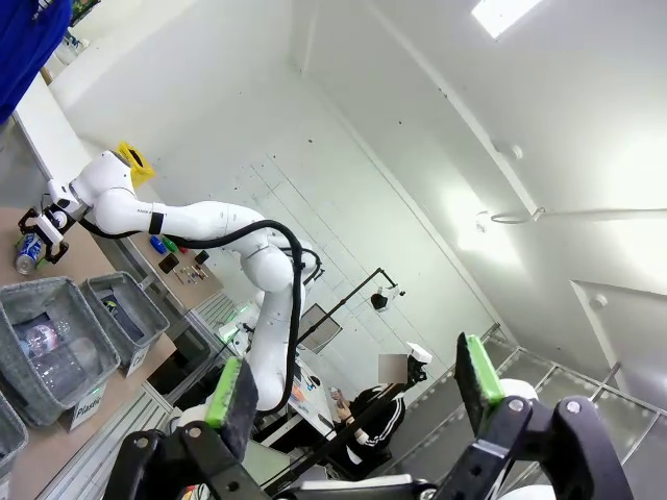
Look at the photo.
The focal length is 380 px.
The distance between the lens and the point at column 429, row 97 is 7.1 ft.
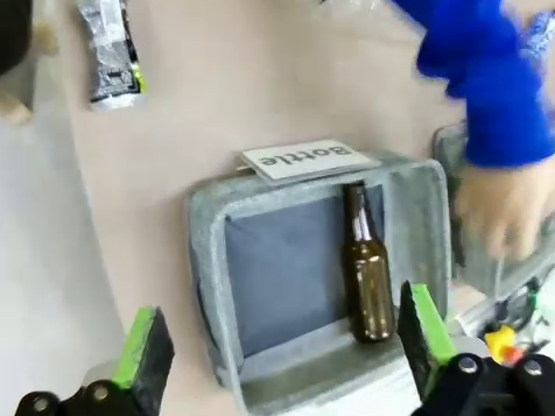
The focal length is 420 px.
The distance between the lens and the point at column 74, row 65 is 1.1 ft.
